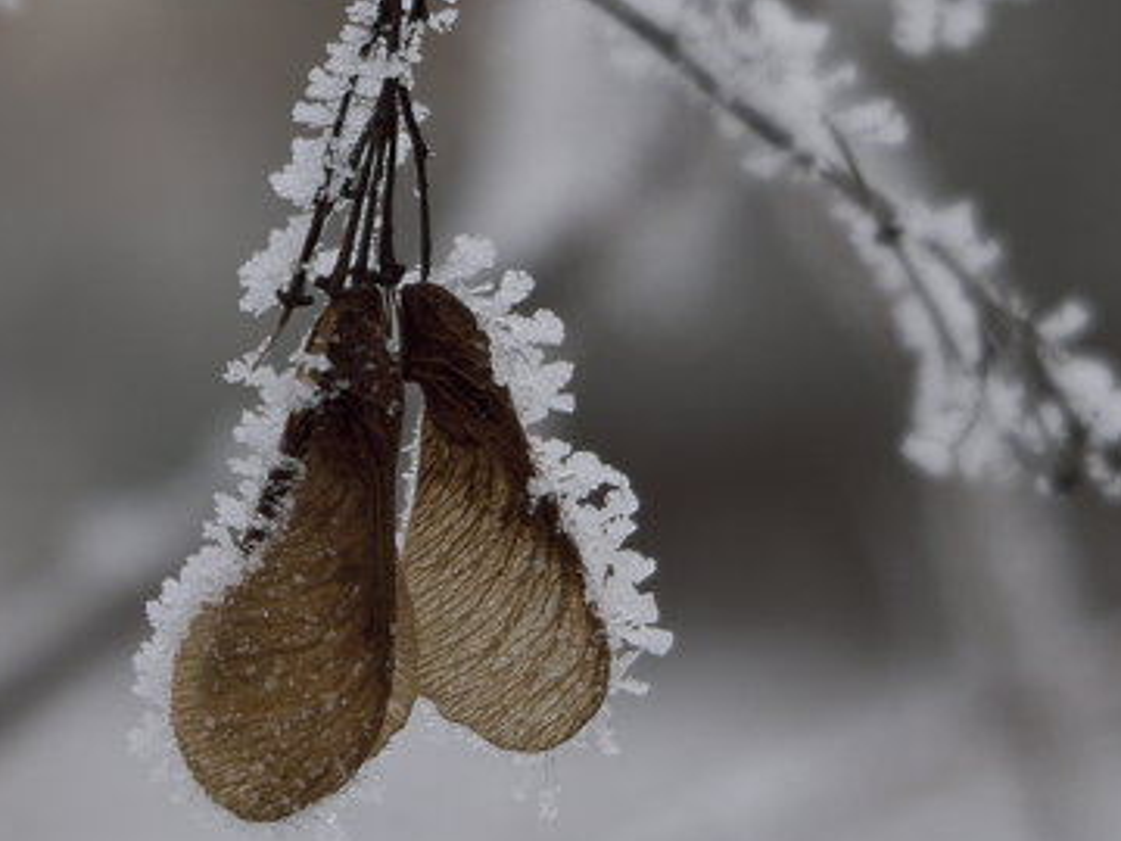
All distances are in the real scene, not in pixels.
- the spot at pixel x=316, y=331 to the spot at pixel x=521, y=577 dist: 2cm
- camera range to the brown seed pod at x=306, y=596: 20cm
- the spot at pixel x=387, y=334 camera distance: 20cm
- the spot at pixel x=316, y=331 depth value: 20cm
- camera-to-spot at pixel x=521, y=577 distance: 20cm
- the spot at pixel x=1029, y=406 z distance from camera: 23cm
- point-to-point distance the brown seed pod at x=306, y=596–the spot at pixel x=1029, y=406: 5cm
